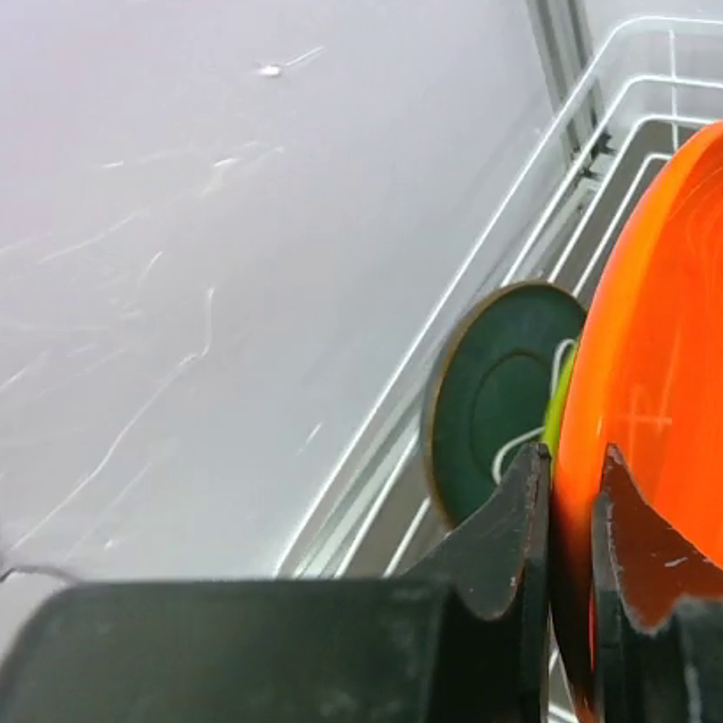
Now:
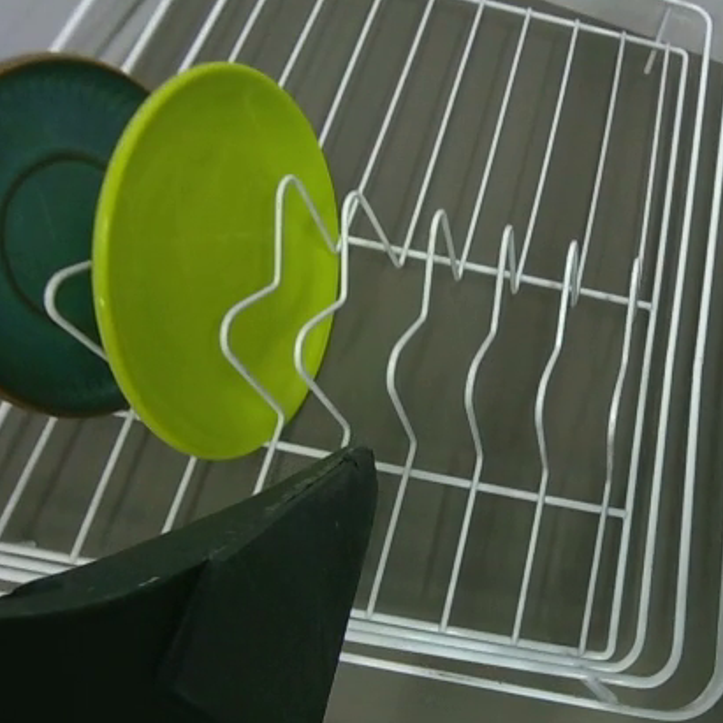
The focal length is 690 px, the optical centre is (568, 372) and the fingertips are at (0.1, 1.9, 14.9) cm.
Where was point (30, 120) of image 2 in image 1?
[500, 330]
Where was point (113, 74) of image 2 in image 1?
[552, 289]
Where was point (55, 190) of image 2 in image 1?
[507, 378]
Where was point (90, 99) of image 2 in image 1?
[535, 309]
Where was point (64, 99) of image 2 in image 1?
[520, 312]
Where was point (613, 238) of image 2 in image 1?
out of view
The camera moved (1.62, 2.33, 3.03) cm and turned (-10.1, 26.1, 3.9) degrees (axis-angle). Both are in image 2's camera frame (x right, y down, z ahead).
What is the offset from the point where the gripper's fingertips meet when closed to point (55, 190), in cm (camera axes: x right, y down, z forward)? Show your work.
Same point in image 1: (507, 378)
Lens distortion: too large to triangulate
Depth by eye ≈ 25.6 cm
Right of the camera ≈ -19.3 cm
Down from the camera ≈ -6.8 cm
From the fingertips = (right, down, depth) − fingertips = (-19.3, -6.8, 25.6) − (0.1, 1.9, 14.9) = (-19.4, -8.7, 10.7) cm
Between the fingers? no
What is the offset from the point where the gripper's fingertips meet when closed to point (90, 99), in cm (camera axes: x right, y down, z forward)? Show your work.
Same point in image 1: (535, 309)
Lens distortion: too large to triangulate
Depth by eye ≈ 26.3 cm
Right of the camera ≈ -18.5 cm
Down from the camera ≈ -10.6 cm
From the fingertips = (right, down, depth) − fingertips = (-18.5, -10.6, 26.3) − (0.1, 1.9, 14.9) = (-18.6, -12.5, 11.4) cm
Between the fingers? no
